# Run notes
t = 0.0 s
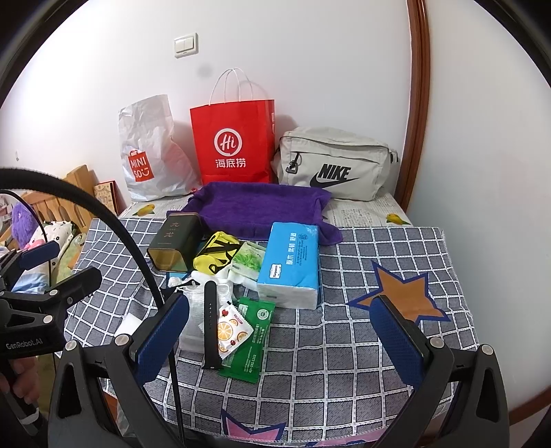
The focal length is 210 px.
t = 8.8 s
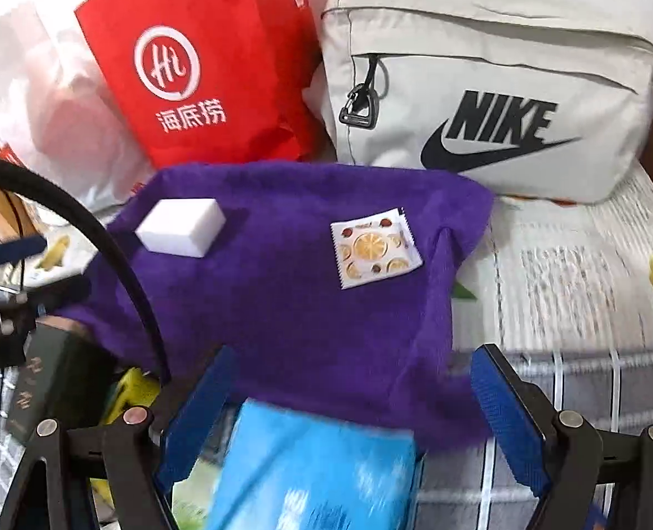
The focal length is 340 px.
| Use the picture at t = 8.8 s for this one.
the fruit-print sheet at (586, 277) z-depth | 215 mm |
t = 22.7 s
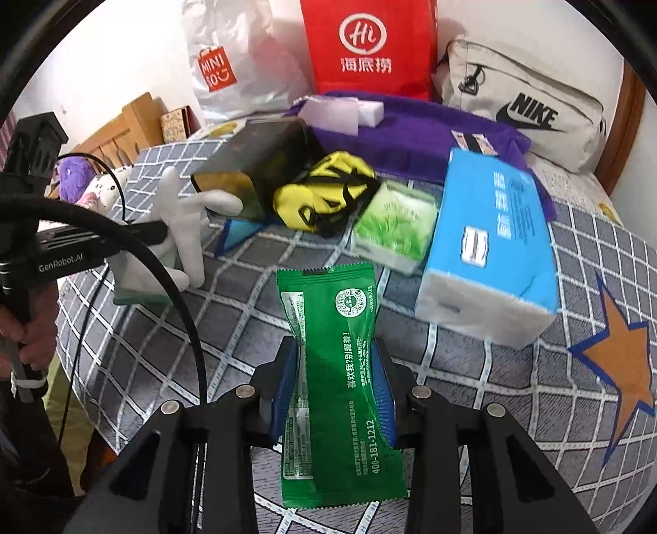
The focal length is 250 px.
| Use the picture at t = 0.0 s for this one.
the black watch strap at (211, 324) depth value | 275 mm |
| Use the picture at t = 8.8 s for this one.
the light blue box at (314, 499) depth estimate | 124 mm |
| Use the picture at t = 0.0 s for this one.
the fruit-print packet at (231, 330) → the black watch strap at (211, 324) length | 33 mm |
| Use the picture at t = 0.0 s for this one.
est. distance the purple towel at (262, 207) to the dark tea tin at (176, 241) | 261 mm |
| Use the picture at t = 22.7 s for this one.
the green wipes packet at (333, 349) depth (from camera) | 120 mm |
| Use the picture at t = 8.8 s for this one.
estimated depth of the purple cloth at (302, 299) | 256 mm |
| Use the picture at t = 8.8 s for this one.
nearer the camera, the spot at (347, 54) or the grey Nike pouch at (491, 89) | The grey Nike pouch at (491, 89) |
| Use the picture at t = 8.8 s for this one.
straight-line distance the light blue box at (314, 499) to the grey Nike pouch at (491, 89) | 291 mm |
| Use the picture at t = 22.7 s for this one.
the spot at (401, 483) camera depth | 79 mm |
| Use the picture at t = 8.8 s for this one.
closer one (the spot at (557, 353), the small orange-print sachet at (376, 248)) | The spot at (557, 353) |
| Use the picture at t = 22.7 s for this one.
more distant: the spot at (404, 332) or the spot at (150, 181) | The spot at (150, 181) |
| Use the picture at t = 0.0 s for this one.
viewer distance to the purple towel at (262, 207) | 559 mm |
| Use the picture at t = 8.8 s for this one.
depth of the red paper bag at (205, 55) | 256 mm |
